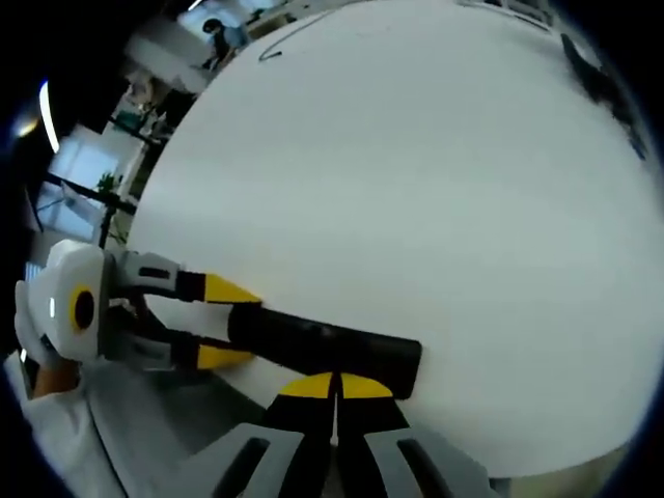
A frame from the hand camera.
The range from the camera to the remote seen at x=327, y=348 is 0.13m.
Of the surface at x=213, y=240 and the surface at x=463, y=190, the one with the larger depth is the surface at x=213, y=240.
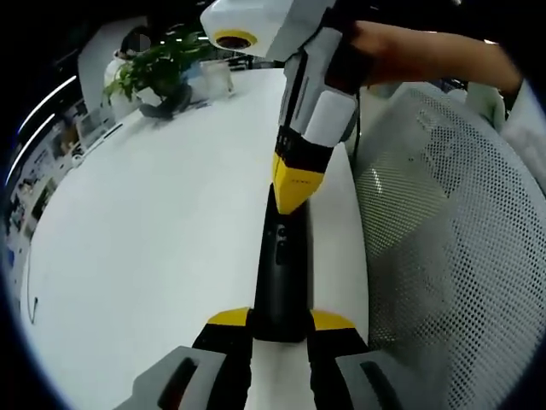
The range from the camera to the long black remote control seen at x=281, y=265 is 0.12m.
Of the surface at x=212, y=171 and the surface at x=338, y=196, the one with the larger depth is the surface at x=212, y=171.
